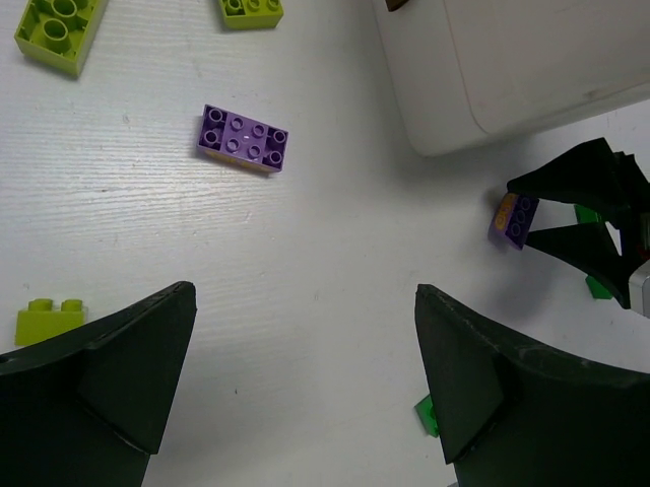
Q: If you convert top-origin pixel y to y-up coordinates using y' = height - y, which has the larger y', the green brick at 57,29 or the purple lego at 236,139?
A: the green brick
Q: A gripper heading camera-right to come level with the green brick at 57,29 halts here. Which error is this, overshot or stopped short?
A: overshot
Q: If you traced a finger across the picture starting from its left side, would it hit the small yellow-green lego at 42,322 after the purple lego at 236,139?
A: no
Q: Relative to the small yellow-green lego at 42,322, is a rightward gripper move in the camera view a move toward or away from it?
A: away from
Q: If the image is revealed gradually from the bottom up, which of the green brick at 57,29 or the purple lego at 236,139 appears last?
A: the green brick
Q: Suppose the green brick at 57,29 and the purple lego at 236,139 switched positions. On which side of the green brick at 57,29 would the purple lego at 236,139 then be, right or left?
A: left
